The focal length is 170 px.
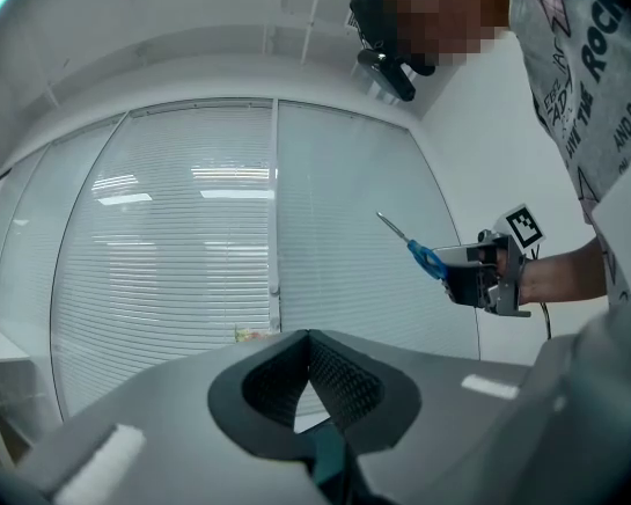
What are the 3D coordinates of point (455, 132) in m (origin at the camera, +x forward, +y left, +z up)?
(1.066, -1.200, 1.007)

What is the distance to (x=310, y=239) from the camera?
68.6cm

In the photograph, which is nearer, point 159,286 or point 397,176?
point 159,286

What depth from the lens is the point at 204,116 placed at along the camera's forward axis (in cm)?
80.8

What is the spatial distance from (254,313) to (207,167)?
2.272ft

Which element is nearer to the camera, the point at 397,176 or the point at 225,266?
the point at 225,266

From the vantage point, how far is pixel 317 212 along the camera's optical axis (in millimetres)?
737

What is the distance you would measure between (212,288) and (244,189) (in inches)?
16.94

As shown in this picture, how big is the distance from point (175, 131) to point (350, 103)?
1309mm

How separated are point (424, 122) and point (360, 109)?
78.2 cm

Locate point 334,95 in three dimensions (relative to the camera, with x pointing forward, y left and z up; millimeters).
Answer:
(1154, -163, 1315)

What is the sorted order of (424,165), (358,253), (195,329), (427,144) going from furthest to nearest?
(427,144)
(424,165)
(358,253)
(195,329)

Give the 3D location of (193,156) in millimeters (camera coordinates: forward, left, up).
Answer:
(696, 608, 477)

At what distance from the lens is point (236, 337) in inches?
19.84

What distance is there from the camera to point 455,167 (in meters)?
1.137

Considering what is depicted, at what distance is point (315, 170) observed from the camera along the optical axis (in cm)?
81.9

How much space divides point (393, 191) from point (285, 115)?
2.733 feet

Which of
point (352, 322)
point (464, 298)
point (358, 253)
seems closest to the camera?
point (464, 298)

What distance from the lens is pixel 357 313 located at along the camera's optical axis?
629 millimetres

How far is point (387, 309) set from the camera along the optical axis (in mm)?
661

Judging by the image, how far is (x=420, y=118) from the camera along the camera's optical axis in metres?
1.388

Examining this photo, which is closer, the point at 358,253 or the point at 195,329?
the point at 195,329

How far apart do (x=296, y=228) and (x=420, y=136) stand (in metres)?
1.554
